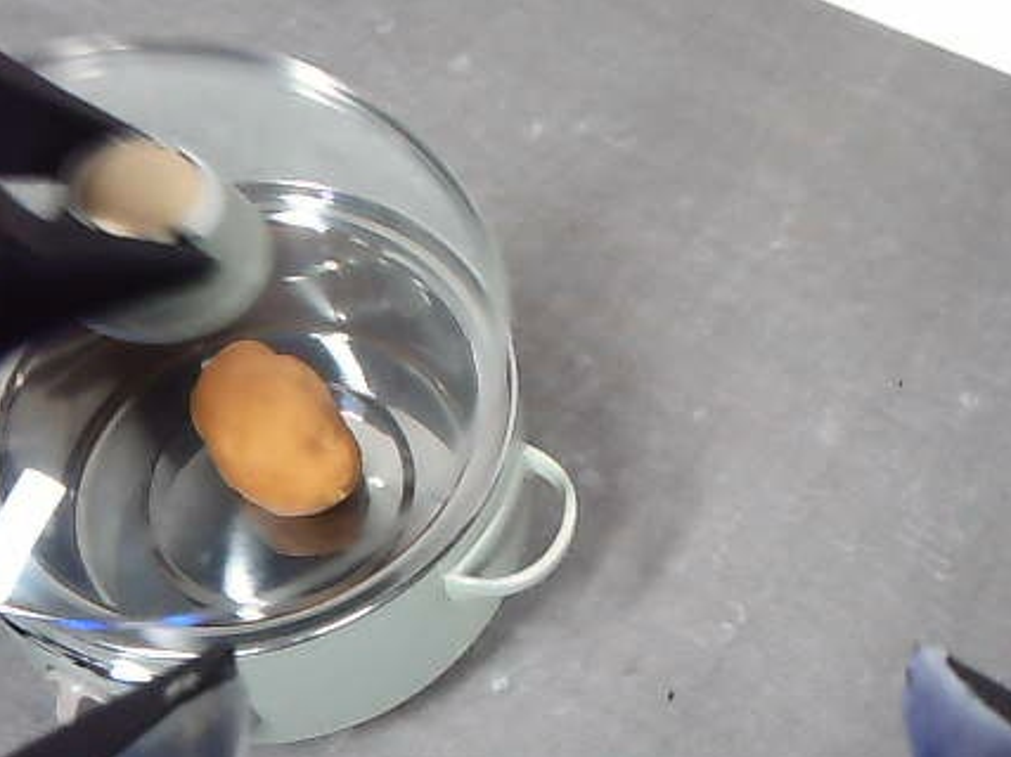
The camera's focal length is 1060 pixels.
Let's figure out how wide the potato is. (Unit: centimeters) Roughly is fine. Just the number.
6
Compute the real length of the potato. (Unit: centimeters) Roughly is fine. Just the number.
9
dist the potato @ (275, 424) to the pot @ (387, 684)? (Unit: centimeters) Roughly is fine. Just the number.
13
